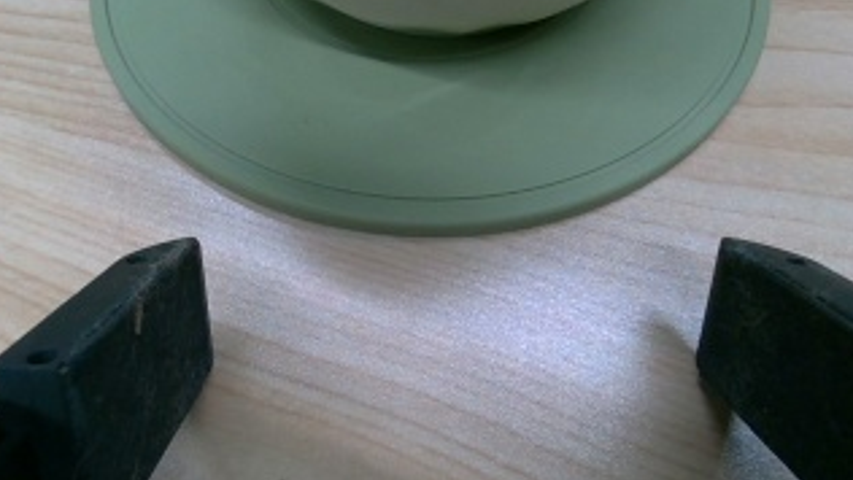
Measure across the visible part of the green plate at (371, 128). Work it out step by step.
True size ≈ 13.3 cm
Opposite edges: (114, 79), (746, 79)
Size in the image = 746 - 114 = 632 px
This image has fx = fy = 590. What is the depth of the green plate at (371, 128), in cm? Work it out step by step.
Distance = focal length * true size / size in the image = 590 * 13.3 / 632 = 12.4 cm
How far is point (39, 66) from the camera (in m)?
0.13
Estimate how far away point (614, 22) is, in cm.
12.9
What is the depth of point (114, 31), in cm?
13.0
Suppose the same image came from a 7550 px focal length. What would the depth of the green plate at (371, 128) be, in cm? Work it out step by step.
Distance = focal length * true size / size in the image = 7550 * 13.3 / 632 = 158.9 cm
